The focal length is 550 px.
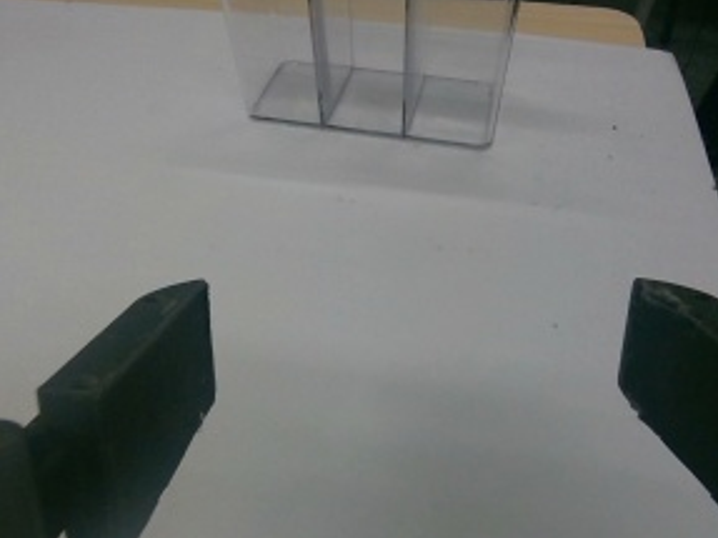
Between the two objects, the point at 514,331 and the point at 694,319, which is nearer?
the point at 694,319

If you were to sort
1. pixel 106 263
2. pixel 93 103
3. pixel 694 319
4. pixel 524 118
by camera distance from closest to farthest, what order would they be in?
1. pixel 694 319
2. pixel 106 263
3. pixel 524 118
4. pixel 93 103

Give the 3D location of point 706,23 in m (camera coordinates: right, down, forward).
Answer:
(1.042, -0.734, 1.611)

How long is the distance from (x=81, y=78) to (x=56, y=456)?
0.316 metres

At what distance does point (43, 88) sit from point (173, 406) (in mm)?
307

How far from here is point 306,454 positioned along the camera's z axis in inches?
6.72

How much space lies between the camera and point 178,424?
82 millimetres

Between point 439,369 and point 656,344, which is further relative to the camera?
point 439,369

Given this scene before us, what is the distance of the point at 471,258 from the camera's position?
0.221m

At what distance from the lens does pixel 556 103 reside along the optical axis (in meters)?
0.288

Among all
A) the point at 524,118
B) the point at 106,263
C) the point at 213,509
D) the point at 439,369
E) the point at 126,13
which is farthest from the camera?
the point at 126,13

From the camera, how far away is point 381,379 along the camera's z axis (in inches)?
7.37

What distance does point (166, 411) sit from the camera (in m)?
0.079

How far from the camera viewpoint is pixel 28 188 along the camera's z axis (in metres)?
0.258

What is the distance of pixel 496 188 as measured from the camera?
24.7 cm

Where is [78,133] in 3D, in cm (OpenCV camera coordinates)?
(-14.6, -7.0, 28.5)

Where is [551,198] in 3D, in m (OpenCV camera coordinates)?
(0.086, -0.031, 0.241)

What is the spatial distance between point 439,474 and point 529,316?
0.070 metres

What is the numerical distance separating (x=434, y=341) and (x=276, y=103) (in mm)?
152

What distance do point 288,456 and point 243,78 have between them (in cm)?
18.4

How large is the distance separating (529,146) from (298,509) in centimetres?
19.6

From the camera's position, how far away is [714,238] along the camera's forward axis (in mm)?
223

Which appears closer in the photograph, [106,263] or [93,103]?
[106,263]
